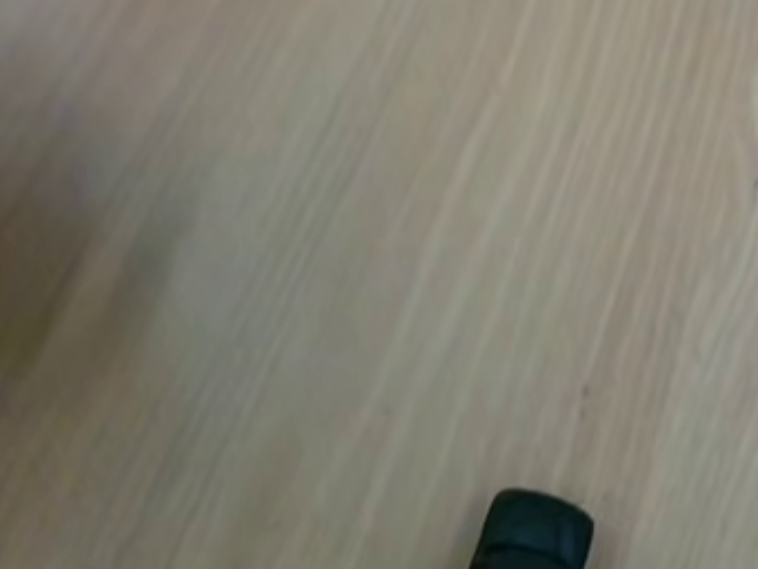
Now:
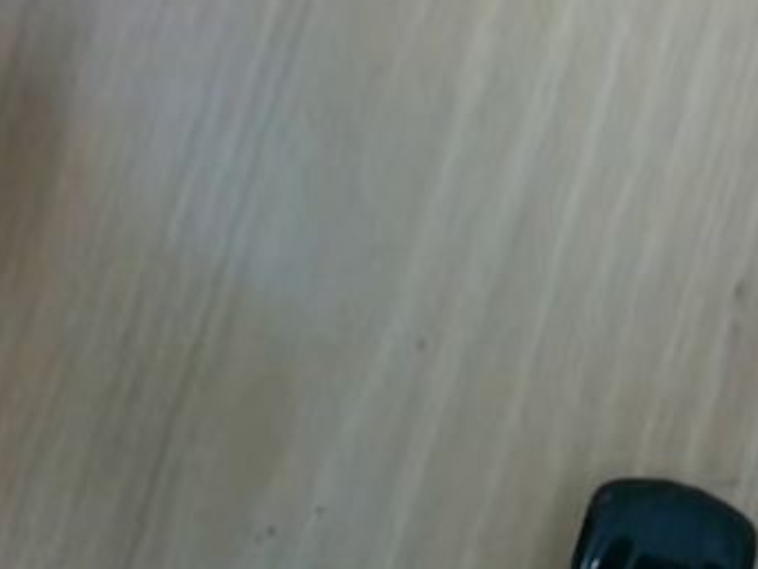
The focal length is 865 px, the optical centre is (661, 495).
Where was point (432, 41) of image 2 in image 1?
[403, 243]
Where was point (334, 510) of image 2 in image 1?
[324, 511]
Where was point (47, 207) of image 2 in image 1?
[149, 321]
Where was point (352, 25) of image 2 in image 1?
[354, 231]
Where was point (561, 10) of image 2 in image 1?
[481, 231]
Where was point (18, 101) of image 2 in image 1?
[138, 260]
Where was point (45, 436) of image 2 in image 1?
[130, 459]
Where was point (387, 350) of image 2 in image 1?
[365, 416]
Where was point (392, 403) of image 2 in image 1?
[366, 448]
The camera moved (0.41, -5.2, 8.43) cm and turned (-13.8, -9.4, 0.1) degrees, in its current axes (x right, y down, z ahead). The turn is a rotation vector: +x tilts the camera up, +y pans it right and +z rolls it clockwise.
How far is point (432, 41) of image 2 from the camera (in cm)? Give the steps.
Match in image 1: (403, 243)
Lens distortion: small
Corrected for the turn = (403, 243) rotated by (13.8, 9.4, -0.1) degrees = (533, 10)
Shift in x = 533 - 432 = 101 px
Pixels from centre = 533 - 661 = -128 px
Depth = (focal length * move right - pixels from centre * move ahead) / shift = (865 * 0.41 - (-128) * 8.43) / 101 = (354.65 - (-1079.04)) / 101 = 1433.69 / 101 = 14.2 cm
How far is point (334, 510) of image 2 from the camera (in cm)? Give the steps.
Match in image 1: (324, 511)
Lens distortion: small
Corrected for the turn = (324, 511) rotated by (13.8, 9.4, -0.1) degrees = (473, 304)
Shift in y = 304 - 510 = -206 px
Pixels from centre = 304 - 495 = -191 px
Depth = (focal length * move down - pixels from centre * move ahead) / shift = (865 * (-5.2) - (-191) * 8.43) / (-206) = (-4498 - (-1610.13)) / (-206) = -2887.87 / (-206) = 14.0 cm
